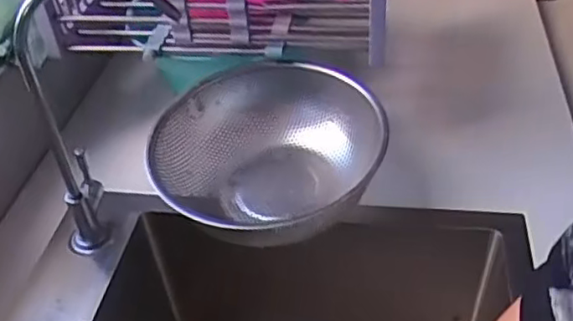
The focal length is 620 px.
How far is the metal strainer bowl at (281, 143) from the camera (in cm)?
60.0
